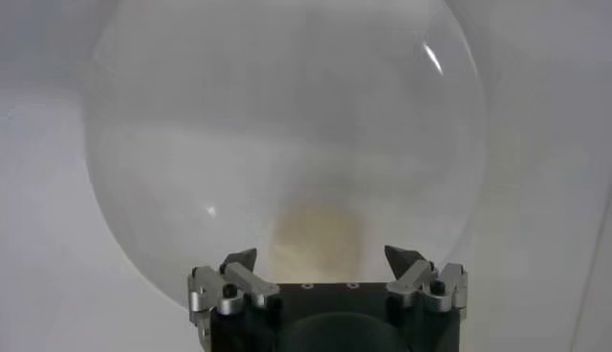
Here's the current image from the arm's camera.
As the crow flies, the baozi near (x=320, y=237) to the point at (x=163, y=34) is 0.20 m.
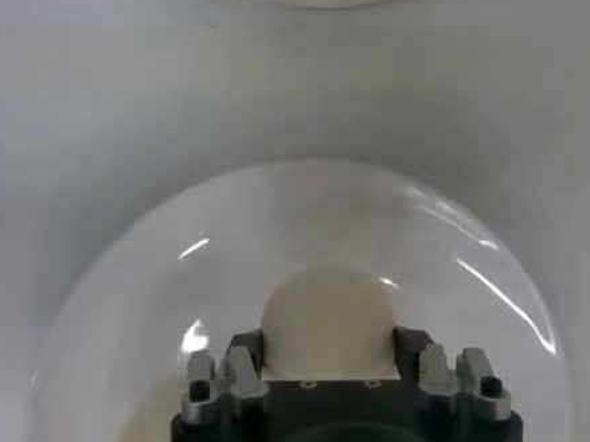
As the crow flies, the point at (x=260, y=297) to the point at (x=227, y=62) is 0.14 m.
